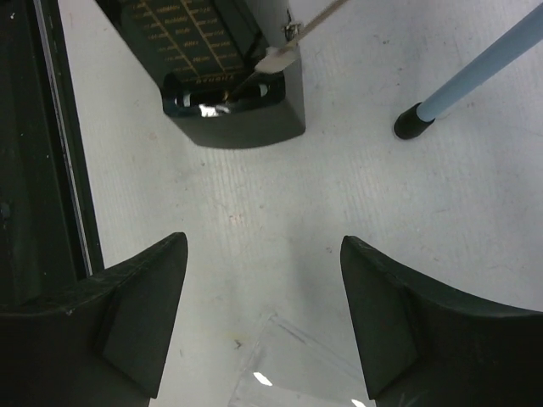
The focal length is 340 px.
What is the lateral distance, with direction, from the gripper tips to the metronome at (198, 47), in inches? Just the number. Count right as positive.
-1.3
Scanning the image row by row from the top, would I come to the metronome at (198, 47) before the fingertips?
yes
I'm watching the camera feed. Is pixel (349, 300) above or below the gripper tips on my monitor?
below
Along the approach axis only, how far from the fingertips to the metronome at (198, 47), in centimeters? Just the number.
8.8
